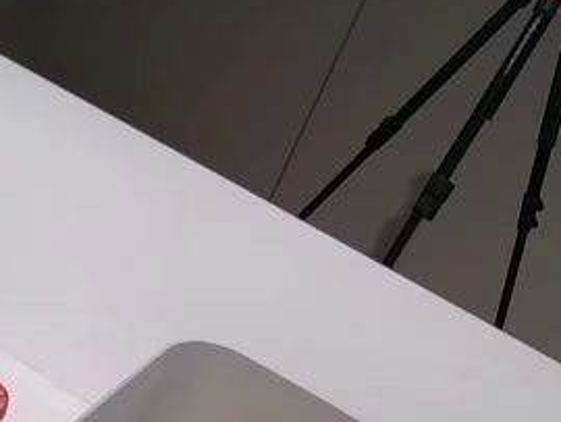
<question>Find the depth of the surface at x=279, y=113. Reply in plain English.</question>
<answer>It's roughly 1.84 metres from the lens.</answer>
<question>Give the depth of the surface at x=250, y=252 relative to the camera. Reply in plain English.</question>
<answer>0.81 metres or so.</answer>
<question>what is distance of the surface at x=84, y=183 to the camera
Reply in plain English.</question>
<answer>I'd say 0.80 metres.</answer>
<question>Guess how far the surface at x=161, y=44 is from the lens. Reply in plain English.</question>
<answer>Somewhere near 1.85 metres.</answer>
<question>Could you check if the surface at x=375, y=50 is closer to the camera than 4 metres?</question>
<answer>Yes.</answer>
<question>Give me the range from the camera to the surface at x=289, y=67. Reply in plain English.</question>
<answer>I'd say 1.79 metres.</answer>
